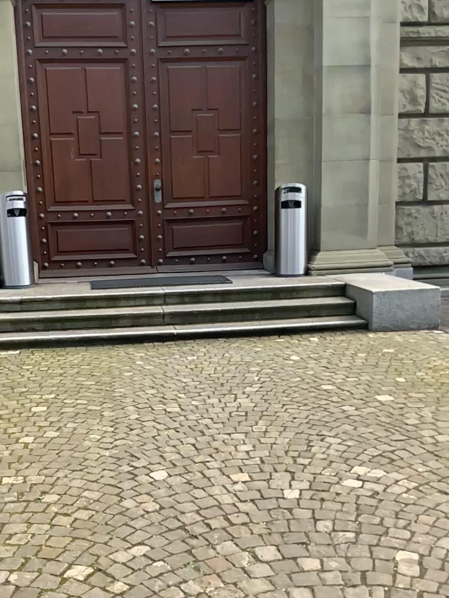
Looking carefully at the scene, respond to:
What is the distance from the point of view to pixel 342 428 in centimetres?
460

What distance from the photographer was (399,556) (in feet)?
9.85

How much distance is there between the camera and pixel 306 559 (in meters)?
2.97

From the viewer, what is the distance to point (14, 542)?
3.10 metres

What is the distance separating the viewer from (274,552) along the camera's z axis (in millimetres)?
3024

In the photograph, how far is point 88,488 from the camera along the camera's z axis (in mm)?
3672

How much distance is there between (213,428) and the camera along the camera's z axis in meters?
4.63

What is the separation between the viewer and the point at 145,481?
3.77 metres
